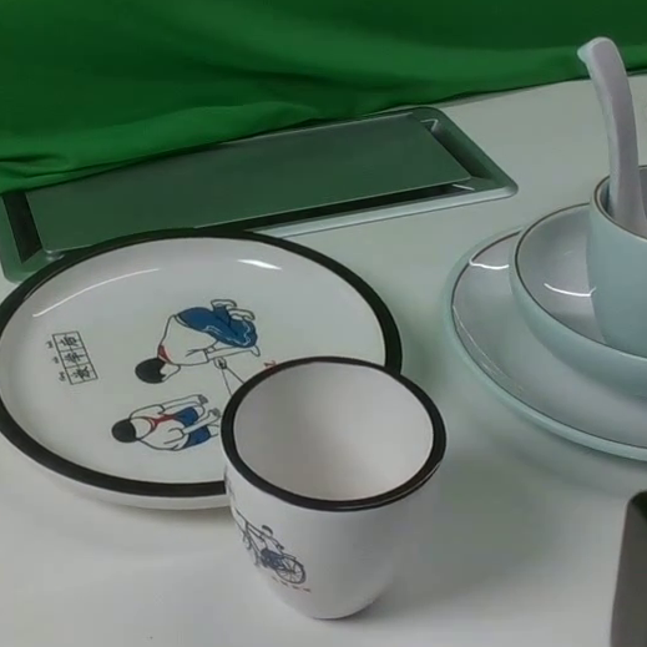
grip width for the black-rimmed cup at column 330, row 421: 2.6 inches
